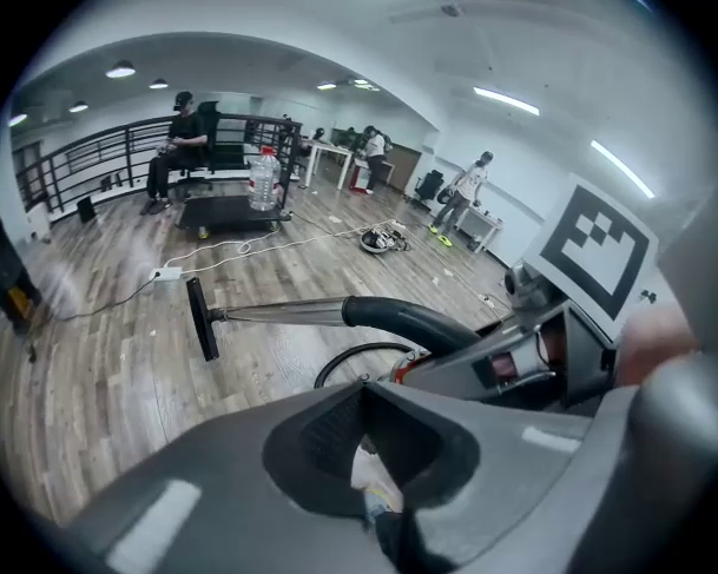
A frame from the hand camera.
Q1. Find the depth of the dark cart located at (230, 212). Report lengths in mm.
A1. 1275 mm

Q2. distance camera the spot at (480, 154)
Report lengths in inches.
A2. 128.1 in

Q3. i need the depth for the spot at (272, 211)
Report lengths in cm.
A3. 146.7 cm

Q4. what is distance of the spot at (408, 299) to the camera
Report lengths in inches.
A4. 57.9 in

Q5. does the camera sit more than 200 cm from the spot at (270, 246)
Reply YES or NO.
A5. NO

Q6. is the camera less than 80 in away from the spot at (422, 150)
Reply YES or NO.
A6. NO

